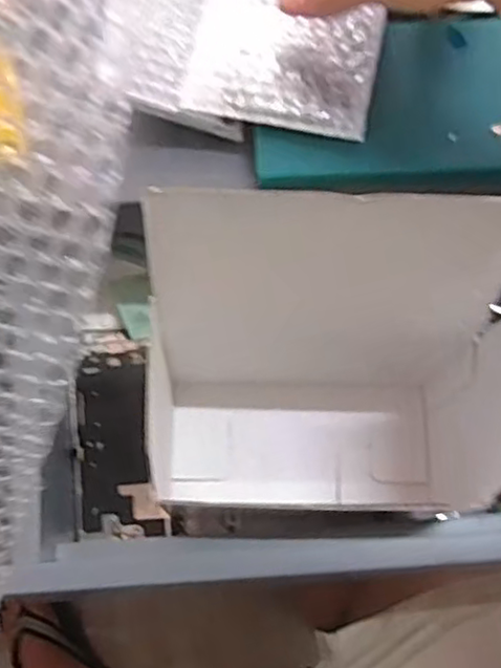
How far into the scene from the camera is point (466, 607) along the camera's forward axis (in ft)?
1.762

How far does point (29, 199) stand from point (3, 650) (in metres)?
0.899

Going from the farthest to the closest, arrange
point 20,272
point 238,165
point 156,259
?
point 238,165 > point 156,259 > point 20,272

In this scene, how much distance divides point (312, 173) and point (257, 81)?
0.206ft

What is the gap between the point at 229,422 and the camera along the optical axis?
52.6cm

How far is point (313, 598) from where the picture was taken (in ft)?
3.317

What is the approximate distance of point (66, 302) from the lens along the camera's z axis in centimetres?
26.3

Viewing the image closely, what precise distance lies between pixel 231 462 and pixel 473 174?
0.833 feet

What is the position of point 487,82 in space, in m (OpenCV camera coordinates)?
(0.148, -0.153, 0.467)

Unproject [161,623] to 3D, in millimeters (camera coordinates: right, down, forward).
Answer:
(-138, 451, 1025)

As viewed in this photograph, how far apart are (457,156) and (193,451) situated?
0.873ft

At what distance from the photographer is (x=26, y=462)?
297 mm

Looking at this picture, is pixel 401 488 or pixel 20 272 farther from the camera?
pixel 401 488

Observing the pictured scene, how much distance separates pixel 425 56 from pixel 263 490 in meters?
0.306

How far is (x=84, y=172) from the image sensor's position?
0.809 ft

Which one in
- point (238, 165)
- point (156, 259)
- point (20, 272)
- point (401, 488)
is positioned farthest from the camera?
point (401, 488)

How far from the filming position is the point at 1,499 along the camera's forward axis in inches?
12.15

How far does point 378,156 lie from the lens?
17.17 inches

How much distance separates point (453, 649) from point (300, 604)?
0.544 meters

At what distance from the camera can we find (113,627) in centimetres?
101.3

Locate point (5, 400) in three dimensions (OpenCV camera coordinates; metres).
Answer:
(-0.099, 0.028, 0.277)
